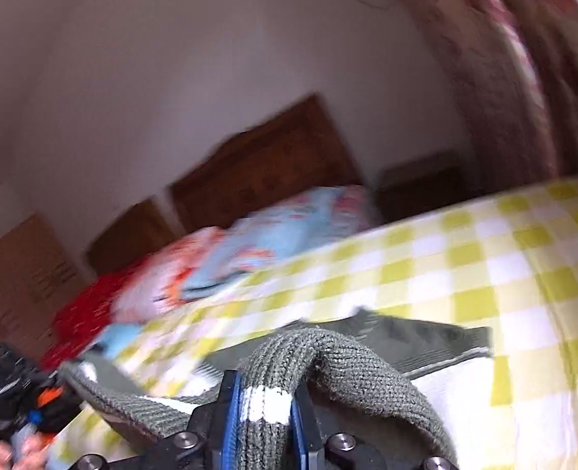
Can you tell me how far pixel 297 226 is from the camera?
4.525 ft

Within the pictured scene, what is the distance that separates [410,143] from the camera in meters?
1.67

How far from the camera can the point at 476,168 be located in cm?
155.6

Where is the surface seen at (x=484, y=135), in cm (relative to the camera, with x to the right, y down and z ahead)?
(78.9, -44.3, 105.7)

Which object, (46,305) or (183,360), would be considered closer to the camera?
(183,360)

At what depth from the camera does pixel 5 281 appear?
2791mm

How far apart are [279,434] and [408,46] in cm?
182.3

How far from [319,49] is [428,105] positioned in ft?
2.19

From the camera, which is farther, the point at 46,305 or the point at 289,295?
the point at 46,305

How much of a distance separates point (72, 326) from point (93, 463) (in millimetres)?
2643

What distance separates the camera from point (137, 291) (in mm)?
1449

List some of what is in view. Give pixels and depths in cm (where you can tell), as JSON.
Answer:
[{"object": "headboard", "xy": [265, 166], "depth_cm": 198.7}, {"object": "checked bed", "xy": [571, 299]}]

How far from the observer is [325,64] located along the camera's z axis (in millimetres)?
1627

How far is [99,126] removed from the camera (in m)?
2.40

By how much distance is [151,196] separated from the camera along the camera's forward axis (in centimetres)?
257.7

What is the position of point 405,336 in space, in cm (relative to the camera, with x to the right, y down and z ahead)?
(13.7, 11.1, 33.2)

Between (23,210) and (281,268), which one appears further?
(23,210)

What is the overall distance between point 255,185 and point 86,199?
2177 mm
